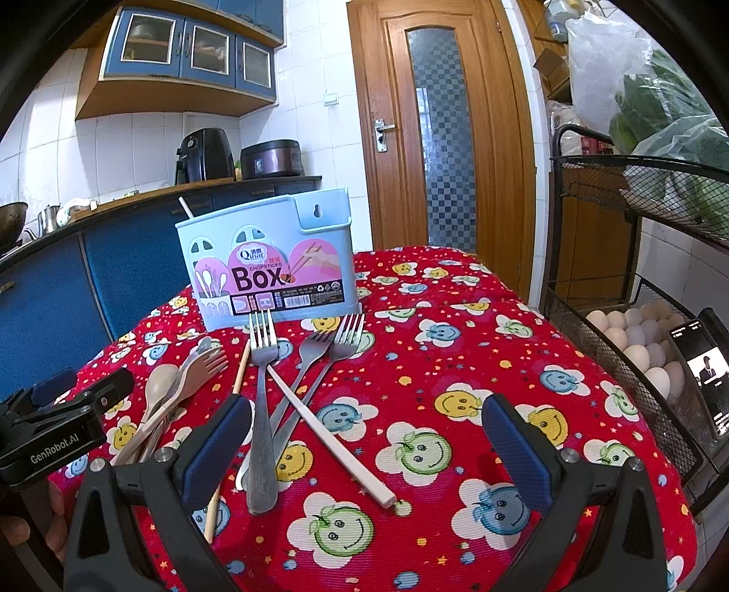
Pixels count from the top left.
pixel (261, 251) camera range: 249 millimeters
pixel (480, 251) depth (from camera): 1326 millimeters
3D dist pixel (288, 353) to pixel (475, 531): 201 millimeters
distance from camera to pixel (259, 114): 1285 millimeters
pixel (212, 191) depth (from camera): 743 millimeters
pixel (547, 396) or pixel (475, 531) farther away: pixel (547, 396)
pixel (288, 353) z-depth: 240 millimeters
